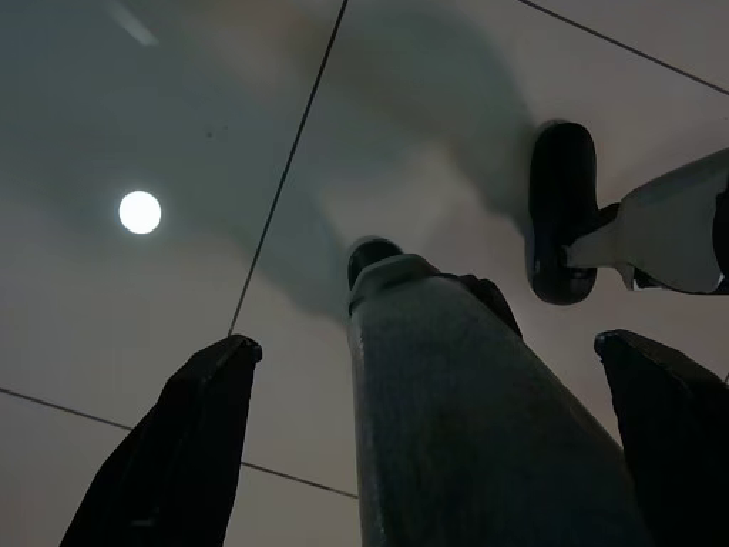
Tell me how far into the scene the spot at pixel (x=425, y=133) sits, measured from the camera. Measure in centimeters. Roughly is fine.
62 cm
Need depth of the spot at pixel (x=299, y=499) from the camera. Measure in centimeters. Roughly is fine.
69 cm
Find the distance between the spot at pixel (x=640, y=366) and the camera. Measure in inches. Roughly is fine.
4 in
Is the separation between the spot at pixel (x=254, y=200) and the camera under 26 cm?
Nope
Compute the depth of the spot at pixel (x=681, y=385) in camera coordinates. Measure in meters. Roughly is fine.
0.08 m
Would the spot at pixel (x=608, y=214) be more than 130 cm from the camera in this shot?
Nope
